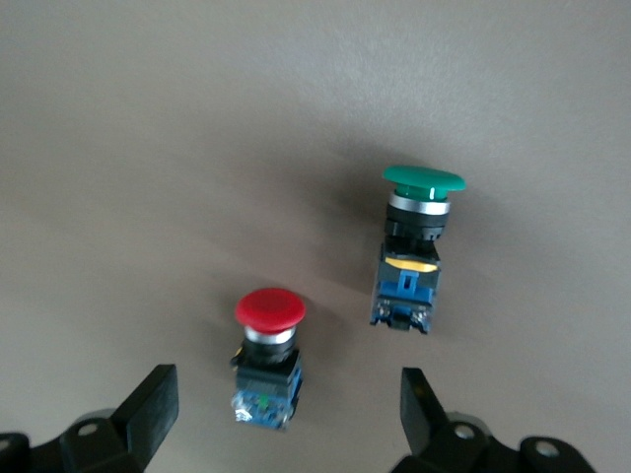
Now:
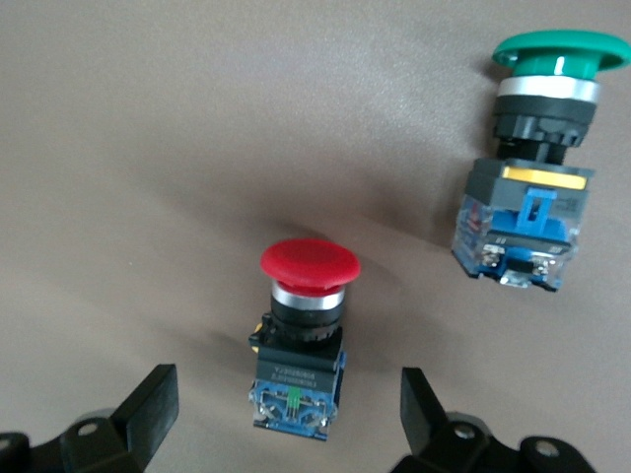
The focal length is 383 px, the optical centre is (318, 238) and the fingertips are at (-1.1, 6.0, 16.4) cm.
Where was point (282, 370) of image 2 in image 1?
[253, 382]
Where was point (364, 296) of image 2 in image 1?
[314, 326]
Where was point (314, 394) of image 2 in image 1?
[276, 399]
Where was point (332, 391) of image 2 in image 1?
[289, 397]
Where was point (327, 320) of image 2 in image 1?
[282, 350]
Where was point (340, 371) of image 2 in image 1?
[298, 381]
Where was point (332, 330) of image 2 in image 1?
[287, 355]
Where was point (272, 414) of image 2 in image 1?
[248, 413]
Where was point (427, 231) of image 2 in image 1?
[355, 282]
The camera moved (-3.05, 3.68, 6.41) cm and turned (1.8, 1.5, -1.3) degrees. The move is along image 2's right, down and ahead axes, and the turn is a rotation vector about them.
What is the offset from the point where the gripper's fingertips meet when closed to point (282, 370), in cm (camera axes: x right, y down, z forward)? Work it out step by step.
Match in image 1: (253, 382)
Lens distortion: small
Corrected for the turn = (253, 382) rotated by (-1.8, -1.5, 1.3) degrees = (238, 395)
Parallax in x = 238 - 282 = -44 px
Pixels from centre = 238 - 318 = -80 px
Depth = (focal length * move right - pixels from centre * move ahead) / parallax = (383 * (-3.05) - (-80) * 6.41) / (-44) = (-1168.15 - (-512.8)) / (-44) = -655.35 / (-44) = 14.9 cm
Right of the camera = (x - centre x) * depth / focal length = (282 - 318) * 14.9 / 383 = -1.4 cm
Down from the camera = (y - centre y) * depth / focal length = (370 - 238) * 14.9 / 383 = 5.1 cm
From the fingertips = (right, down, depth) - fingertips = (-1.4, 5.1, 14.9) - (-1.1, 6.0, 16.4) = (-0.3, -0.9, -1.5) cm
Between the fingers? yes
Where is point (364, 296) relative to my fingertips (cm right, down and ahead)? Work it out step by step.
Match in image 1: (314, 326)
Lens distortion: small
Corrected for the turn = (314, 326) rotated by (-1.8, -1.5, 1.3) degrees = (302, 339)
Parallax in x = 302 - 364 = -62 px
Pixels from centre = 302 - 318 = -16 px
Depth = (focal length * move right - pixels from centre * move ahead) / parallax = (383 * (-3.05) - (-16) * 6.41) / (-62) = (-1168.15 - (-102.56)) / (-62) = -1065.59 / (-62) = 17.2 cm
Right of the camera = (x - centre x) * depth / focal length = (364 - 318) * 17.2 / 383 = 2.1 cm
Down from the camera = (y - centre y) * depth / focal length = (296 - 238) * 17.2 / 383 = 2.6 cm
From the fingertips = (right, down, depth) - fingertips = (2.1, 2.6, 17.2) - (-1.1, 6.0, 16.4) = (3.2, -3.4, 0.8) cm
Between the fingers? no
